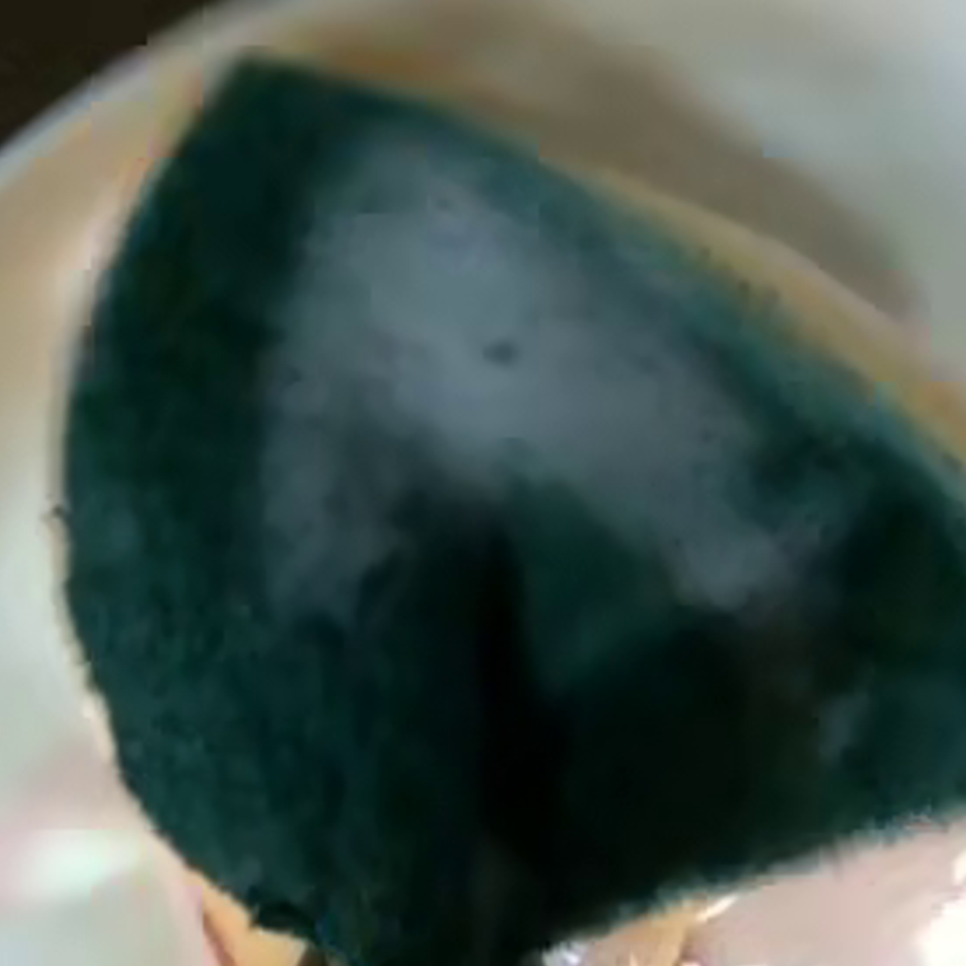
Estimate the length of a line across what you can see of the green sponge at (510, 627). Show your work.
Physical span ~ 6.4 cm
Endpoints: (262, 918), (773, 319)
Apparent span = sqrt((773 - 262)**2 + (918 - 319)**2) = 787 px
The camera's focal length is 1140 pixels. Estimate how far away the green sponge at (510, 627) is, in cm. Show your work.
Distance from the camera = focal length * physical span / apparent span = 1140 * 6.4 / 787 = 9.3 cm
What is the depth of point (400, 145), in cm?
9.0
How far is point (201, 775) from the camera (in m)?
0.09
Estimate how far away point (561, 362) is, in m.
0.09
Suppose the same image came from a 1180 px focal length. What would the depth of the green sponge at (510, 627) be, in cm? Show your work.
Distance from the camera = focal length * physical span / apparent span = 1180 * 6.4 / 787 = 9.6 cm
